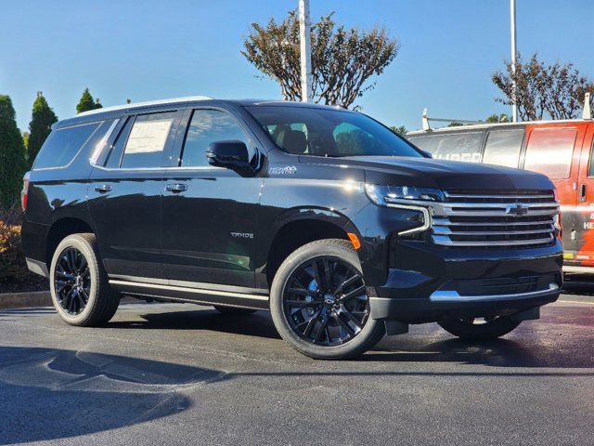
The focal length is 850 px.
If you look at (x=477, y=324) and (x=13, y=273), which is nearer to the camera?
(x=477, y=324)

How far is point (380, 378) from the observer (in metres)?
5.45

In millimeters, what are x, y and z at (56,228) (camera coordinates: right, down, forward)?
(-2334, 49, 8234)

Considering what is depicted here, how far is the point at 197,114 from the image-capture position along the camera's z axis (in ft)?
23.3

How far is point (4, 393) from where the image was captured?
516 cm

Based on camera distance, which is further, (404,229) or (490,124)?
(490,124)

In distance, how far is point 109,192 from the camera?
7.50 meters

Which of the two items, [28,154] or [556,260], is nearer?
[556,260]

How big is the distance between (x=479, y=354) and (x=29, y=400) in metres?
3.24

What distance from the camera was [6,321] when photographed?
827 cm

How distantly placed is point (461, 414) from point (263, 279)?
2.19 m

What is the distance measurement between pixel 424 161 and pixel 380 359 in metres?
1.46

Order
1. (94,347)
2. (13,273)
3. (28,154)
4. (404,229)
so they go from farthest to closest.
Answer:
(28,154)
(13,273)
(94,347)
(404,229)

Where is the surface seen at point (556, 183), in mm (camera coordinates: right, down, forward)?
(3363, -511, 11016)

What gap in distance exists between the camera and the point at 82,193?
25.6 feet

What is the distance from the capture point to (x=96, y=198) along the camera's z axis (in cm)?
762

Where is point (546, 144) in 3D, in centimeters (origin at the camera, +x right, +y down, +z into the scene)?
(331, -104, 1128)

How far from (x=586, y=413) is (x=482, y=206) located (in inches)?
62.4

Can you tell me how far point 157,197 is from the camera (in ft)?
23.1

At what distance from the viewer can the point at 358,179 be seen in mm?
5754

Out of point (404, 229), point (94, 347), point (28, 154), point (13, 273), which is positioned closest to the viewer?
point (404, 229)

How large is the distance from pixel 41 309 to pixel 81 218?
218 cm

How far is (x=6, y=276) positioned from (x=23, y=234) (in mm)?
2517
